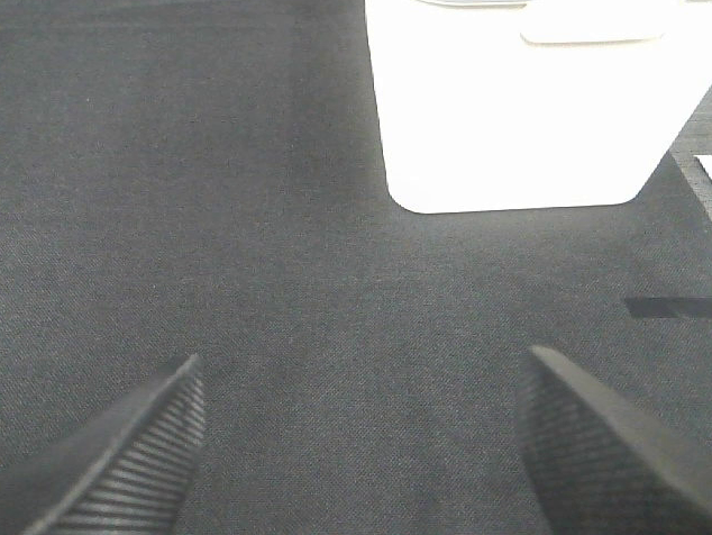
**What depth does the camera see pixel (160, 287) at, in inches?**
16.7 inches.

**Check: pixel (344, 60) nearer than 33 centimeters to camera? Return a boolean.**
False

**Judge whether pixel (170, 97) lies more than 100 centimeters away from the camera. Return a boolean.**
False

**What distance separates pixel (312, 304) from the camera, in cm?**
41.5 centimeters.

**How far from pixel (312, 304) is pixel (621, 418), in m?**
0.335 meters.

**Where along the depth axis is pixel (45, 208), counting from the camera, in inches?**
18.5 inches.

